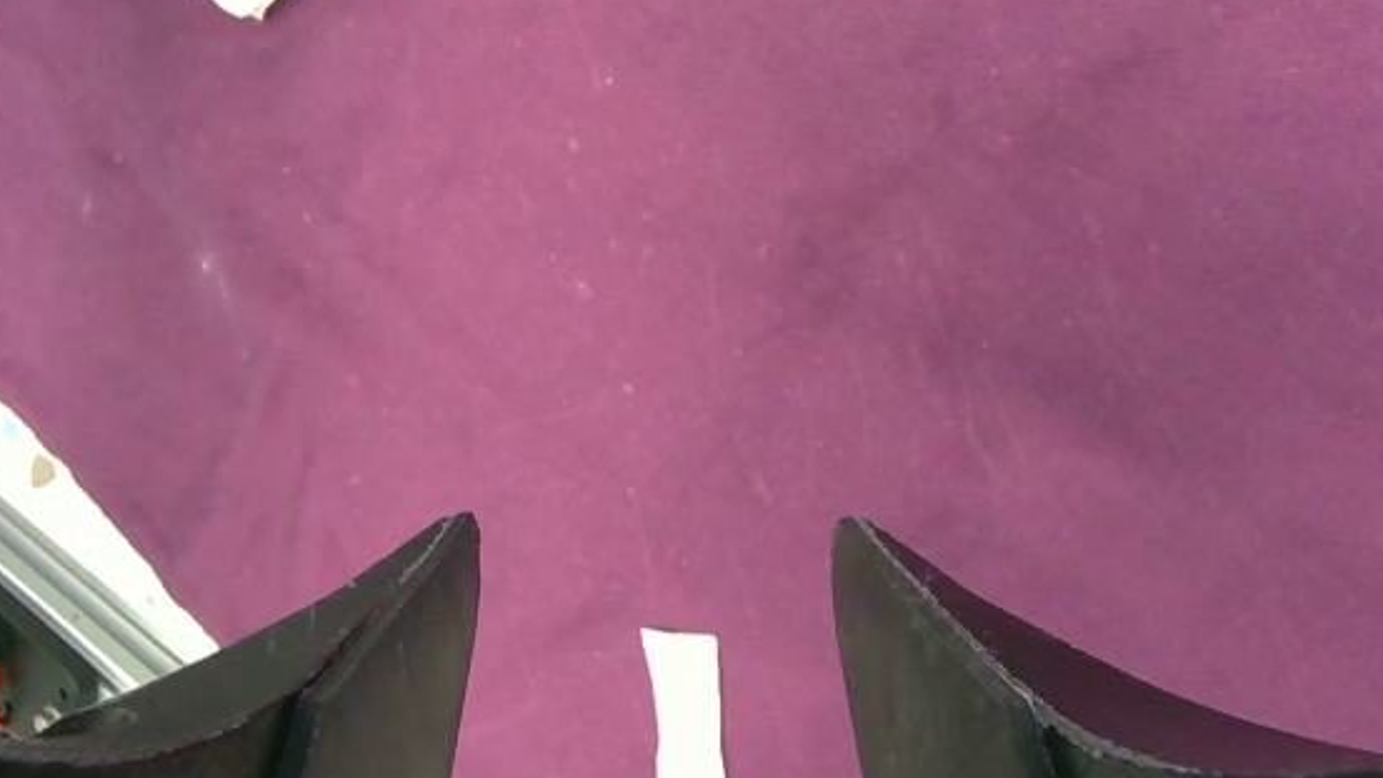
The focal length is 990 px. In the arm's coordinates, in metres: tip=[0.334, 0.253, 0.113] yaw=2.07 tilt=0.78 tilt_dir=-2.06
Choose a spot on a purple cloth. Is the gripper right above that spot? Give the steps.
Purple cloth: pixel (961, 181)
Where the gripper would land: (857, 410)
Error right in the image ≈ 0.022 m
Error up in the image ≈ 0.053 m
Image right, in the arm's axes = (cos(yaw), sin(yaw)) = (cos(2.07), sin(2.07)) = (-0.479, 0.878)
Image up, in the arm's axes = (-sin(yaw), cos(yaw)) = (-0.878, -0.479)
Move = error right · image right + error up · image up = 0.022 · (-0.479, 0.878) + 0.053 · (-0.878, -0.479) = (-0.057, -0.006) m
Target = tip + move = (0.334, 0.253) + (-0.057, -0.006) = (0.277, 0.247) m
Length of the move = √((-0.057)² + (-0.006)²) = 0.057 m
Lined up (within 0.02 m)? 0.057 ≥ 0.02, so no
